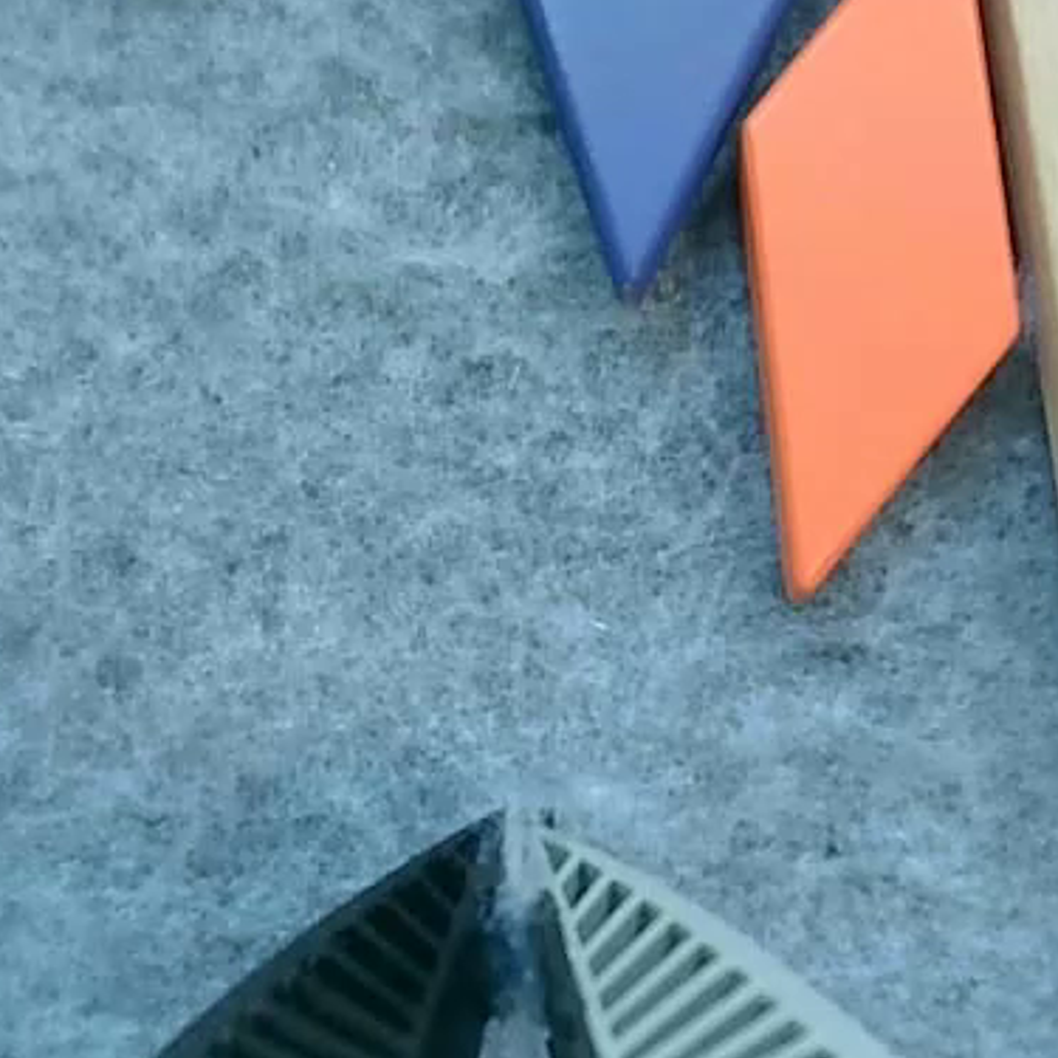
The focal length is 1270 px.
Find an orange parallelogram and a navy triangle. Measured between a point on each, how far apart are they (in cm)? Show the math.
Orange parallelogram: at (867, 150), depth ≈ 12.4 cm
Navy triangle: at (650, 60), depth ≈ 12.5 cm
Difference in the image plane ≈ 2.3 cm
Depth difference = 12.5 - 12.4 = 0.1 cm
Straight-line distance = √(difference in the image plane² + depth difference²) = √(2.3² + 0.1²) = 2.3 cm
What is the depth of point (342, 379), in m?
0.135
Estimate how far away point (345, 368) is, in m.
0.135
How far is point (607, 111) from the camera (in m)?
0.125
